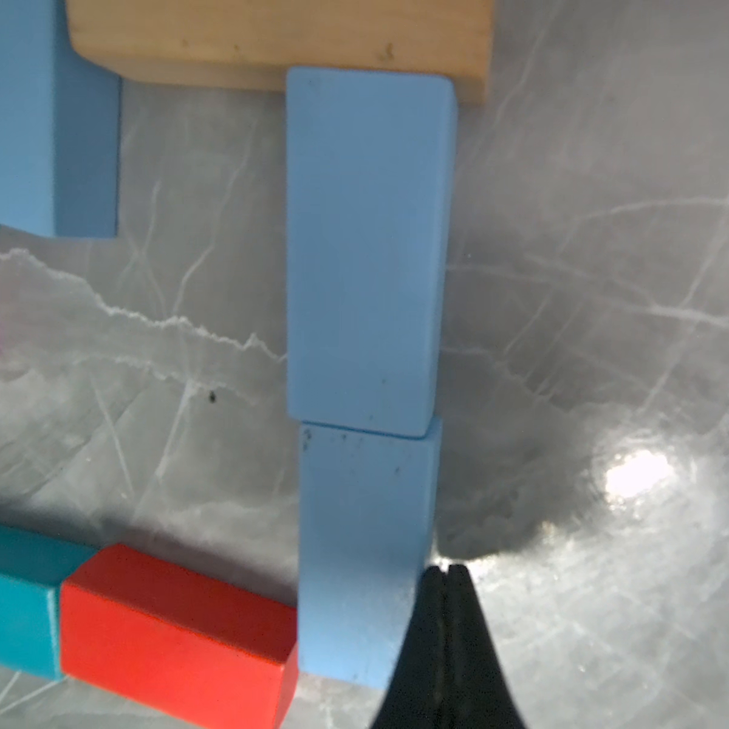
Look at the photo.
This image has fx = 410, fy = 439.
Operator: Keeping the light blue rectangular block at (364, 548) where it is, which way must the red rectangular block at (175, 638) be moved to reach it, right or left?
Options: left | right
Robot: right
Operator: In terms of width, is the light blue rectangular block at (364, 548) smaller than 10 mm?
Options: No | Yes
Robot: No
